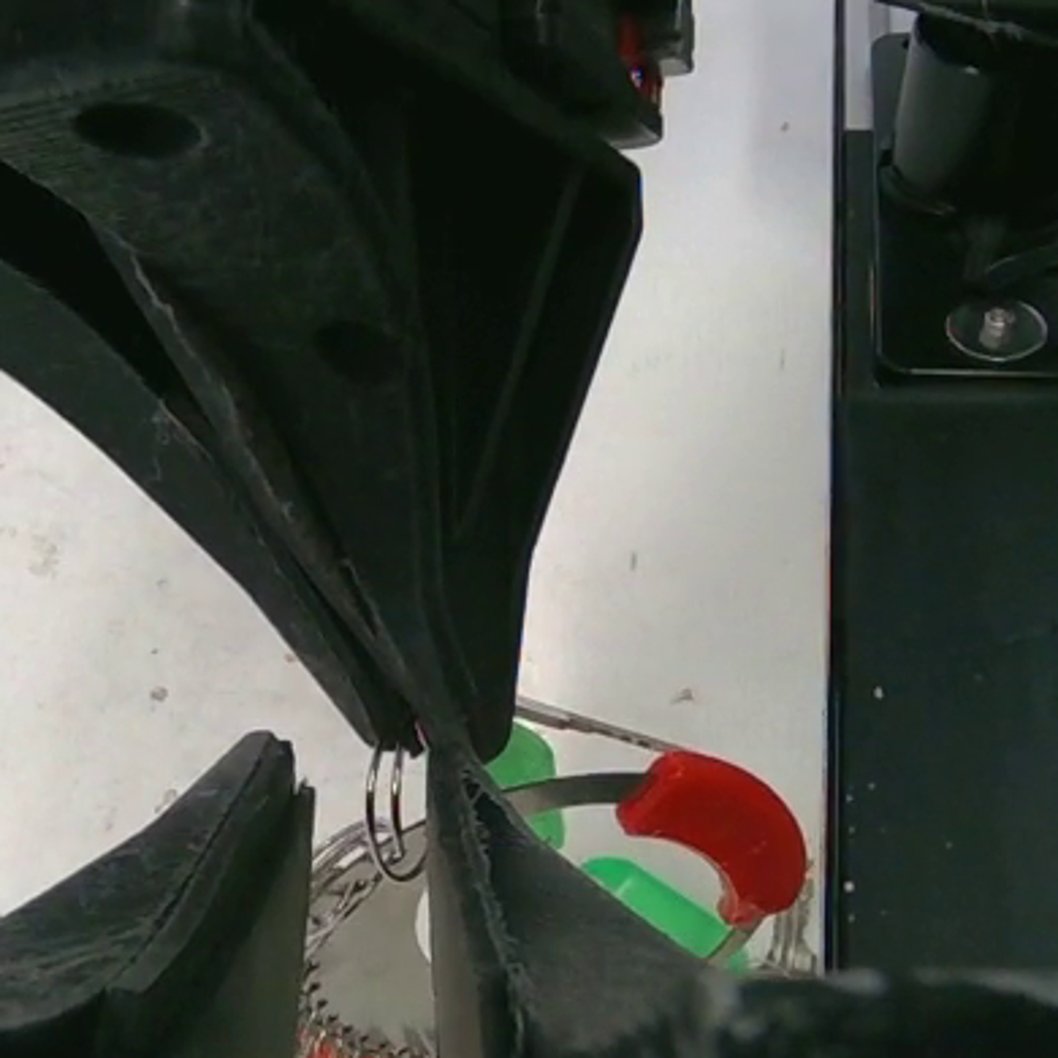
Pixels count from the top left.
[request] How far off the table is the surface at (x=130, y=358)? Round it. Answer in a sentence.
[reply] Measured up from the table, the surface at (x=130, y=358) is at 22 cm.
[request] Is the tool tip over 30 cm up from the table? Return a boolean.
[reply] False.
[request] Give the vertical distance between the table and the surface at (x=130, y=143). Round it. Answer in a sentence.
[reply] Relative to the table, the height of the surface at (x=130, y=143) is 25 cm.
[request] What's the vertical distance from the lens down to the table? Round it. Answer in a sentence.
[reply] The camera is 29 cm above the table.
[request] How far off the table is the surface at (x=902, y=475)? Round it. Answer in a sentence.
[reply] Measured up from the table, the surface at (x=902, y=475) is at 0 cm.
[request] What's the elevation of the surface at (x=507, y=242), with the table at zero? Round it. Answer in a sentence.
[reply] The surface at (x=507, y=242) is 21 cm above the table.
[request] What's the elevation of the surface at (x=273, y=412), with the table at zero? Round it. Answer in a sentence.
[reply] Relative to the table, the height of the surface at (x=273, y=412) is 21 cm.
